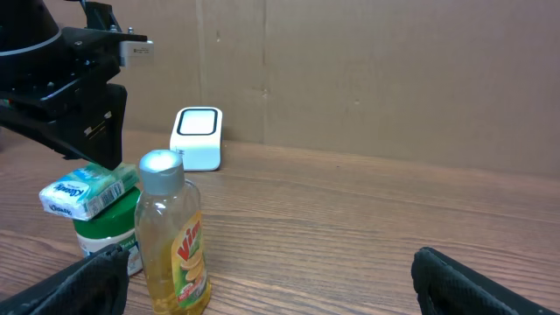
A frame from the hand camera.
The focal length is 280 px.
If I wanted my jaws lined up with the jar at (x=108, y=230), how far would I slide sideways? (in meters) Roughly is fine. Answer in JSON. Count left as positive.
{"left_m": 0.16}
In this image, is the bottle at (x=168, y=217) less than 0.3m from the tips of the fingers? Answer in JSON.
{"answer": true}
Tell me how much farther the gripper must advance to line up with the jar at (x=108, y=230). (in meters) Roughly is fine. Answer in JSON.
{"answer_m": 0.14}
